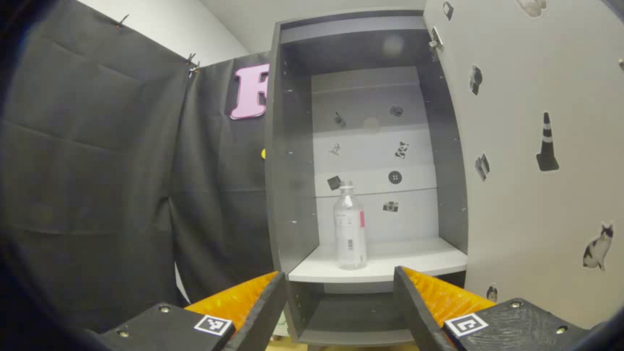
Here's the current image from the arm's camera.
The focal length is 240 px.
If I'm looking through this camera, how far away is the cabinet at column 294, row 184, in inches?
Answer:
The camera is 22 in from the cabinet at column 294, row 184.
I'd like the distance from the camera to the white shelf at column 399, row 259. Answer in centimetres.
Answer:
48 cm or so.
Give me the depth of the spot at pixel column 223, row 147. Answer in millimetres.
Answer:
It's about 1064 mm away.
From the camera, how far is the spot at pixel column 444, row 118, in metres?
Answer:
That's 0.48 m.
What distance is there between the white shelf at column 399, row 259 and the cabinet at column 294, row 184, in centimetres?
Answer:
Around 32 cm, point to point.
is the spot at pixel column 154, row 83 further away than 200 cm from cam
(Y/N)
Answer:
N
